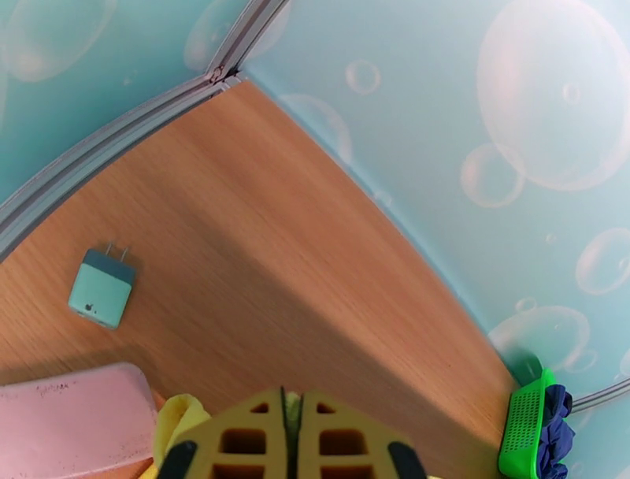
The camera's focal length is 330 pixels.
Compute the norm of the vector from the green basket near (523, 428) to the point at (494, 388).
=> around 0.128 meters
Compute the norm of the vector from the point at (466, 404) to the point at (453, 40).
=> around 0.510 meters
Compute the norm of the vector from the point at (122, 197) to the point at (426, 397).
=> around 0.406 meters
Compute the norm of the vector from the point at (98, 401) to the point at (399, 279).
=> around 0.372 meters
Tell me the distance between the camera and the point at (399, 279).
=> around 0.420 meters
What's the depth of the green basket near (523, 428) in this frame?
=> around 0.430 meters
